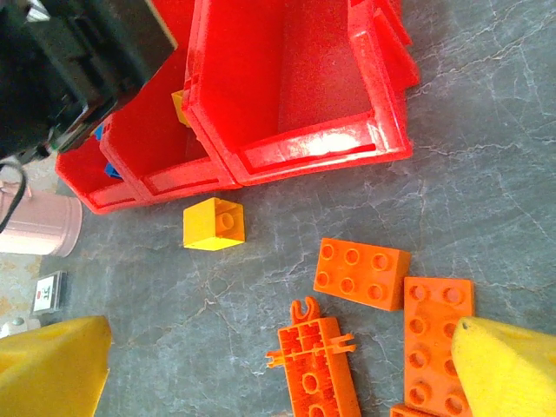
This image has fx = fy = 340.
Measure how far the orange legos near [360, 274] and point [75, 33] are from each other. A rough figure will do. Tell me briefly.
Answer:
Going straight from the orange legos near [360, 274] to point [75, 33] covers 19cm.
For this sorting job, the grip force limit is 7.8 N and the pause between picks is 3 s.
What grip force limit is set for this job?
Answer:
7.8 N
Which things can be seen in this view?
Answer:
There are red plastic bins, orange and yellow toy bricks, yellow gripper tips, a dark device and a pale pink cylindrical object.
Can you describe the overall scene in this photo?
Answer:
Red plastic bins sit on a dark grey, marbled surface with toy building bricks scattered in front of them. The loose bricks are orange and yellow, and the yellow tips of a gripper show at the lower corners. A dark device reaches in from the upper left, and a pale pink cylindrical object stands at the left edge.
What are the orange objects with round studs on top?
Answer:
They are toy building bricks.
